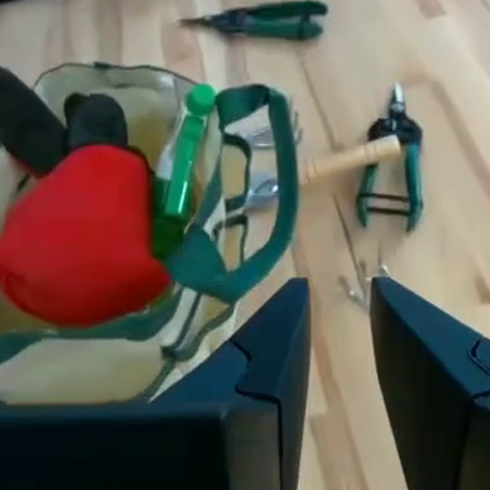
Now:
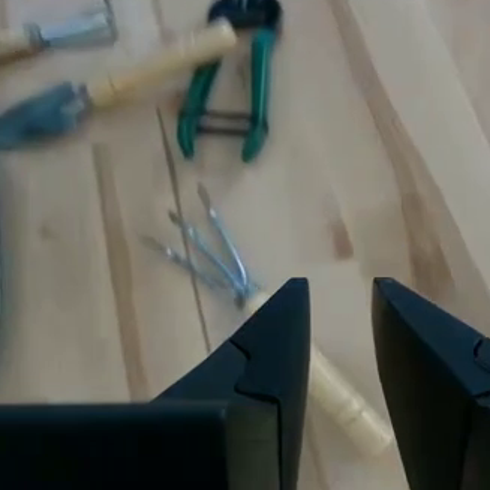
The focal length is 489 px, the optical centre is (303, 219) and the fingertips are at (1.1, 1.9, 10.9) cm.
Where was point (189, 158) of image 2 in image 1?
[364, 226]
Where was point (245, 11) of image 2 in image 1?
[395, 131]
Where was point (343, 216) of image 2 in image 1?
[483, 272]
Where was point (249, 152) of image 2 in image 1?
[411, 224]
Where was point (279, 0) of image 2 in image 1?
[419, 126]
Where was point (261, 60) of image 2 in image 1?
[413, 164]
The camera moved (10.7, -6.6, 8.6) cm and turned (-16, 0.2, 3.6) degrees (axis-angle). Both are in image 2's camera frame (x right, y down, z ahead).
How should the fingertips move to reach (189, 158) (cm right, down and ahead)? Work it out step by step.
Match in image 1: (364, 226)
Lens distortion: small
Without the rotation = (364, 226) rotated by (16, -0.2, -3.6) degrees = (360, 82)
Disparity in x = 360 − 189 = 171 px
Pixels from centre = 360 − 303 = 57 px
Depth = (focal length × move right − pixels from centre × move ahead) ÷ disparity = (489 × 10.7 − 57 × 8.6) ÷ 171 = (5232.3 − 490.2) ÷ 171 = 4742.1 ÷ 171 = 27.7 cm
Right of the camera = (x − centre x) × depth ÷ focal length = (189 − 303) × 27.7 ÷ 489 = -6.5 cm
Down from the camera = (y − centre y) × depth ÷ focal length = (158 − 219) × 27.7 ÷ 489 = -3.5 cm
Offset = (right, down, depth) − fingertips = (-6.5, -3.5, 27.7) − (1.1, 1.9, 10.9) = (-7.6, -5.4, 16.8) cm
If I closed now, would that point be between the fingertips? no
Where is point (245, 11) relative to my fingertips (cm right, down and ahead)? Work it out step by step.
Match in image 1: (395, 131)
Lens distortion: small
Without the rotation = (395, 131) rotated by (16, -0.2, -3.6) degrees = (391, -28)
Disparity in x = 391 − 245 = 146 px
Pixels from centre = 391 − 303 = 88 px
Depth = (focal length × move right − pixels from centre × move ahead) ÷ disparity = (489 × 10.7 − 88 × 8.6) ÷ 146 = (5232.3 − 756.8) ÷ 146 = 4475.5 ÷ 146 = 30.7 cm
Right of the camera = (x − centre x) × depth ÷ focal length = (245 − 303) × 30.7 ÷ 489 = -3.6 cm
Down from the camera = (y − centre y) × depth ÷ focal length = (11 − 219) × 30.7 ÷ 489 = -13.1 cm
Offset = (right, down, depth) − fingertips = (-3.6, -13.1, 30.7) − (1.1, 1.9, 10.9) = (-4.7, -15.0, 19.8) cm
If I closed now, would that point be between the fingertips? no
